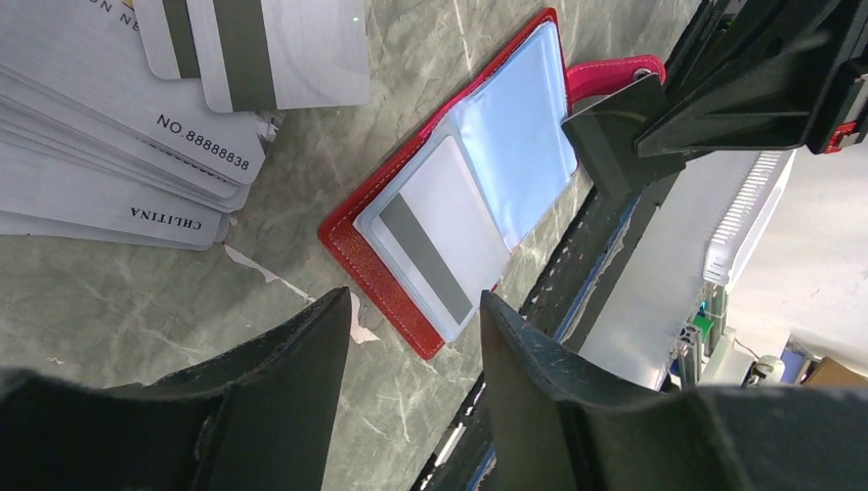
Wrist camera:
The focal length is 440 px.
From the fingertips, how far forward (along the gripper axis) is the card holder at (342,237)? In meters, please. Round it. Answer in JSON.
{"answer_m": 0.03}
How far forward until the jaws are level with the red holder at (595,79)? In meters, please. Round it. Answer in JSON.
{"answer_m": 0.15}
